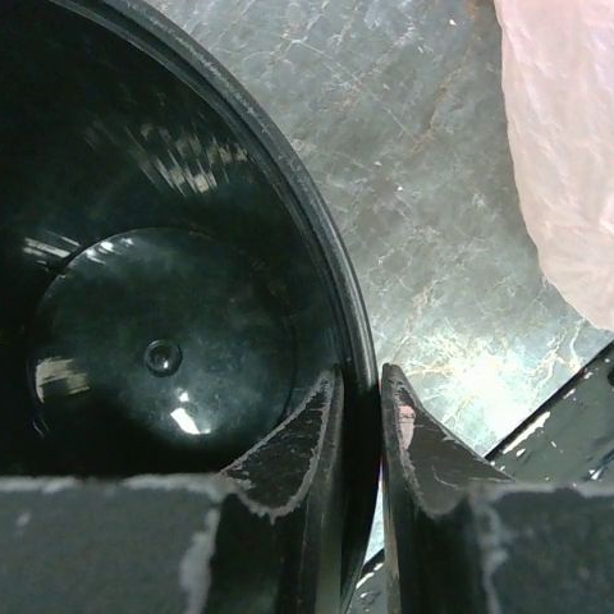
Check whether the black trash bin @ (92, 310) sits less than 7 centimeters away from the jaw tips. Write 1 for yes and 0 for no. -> 0
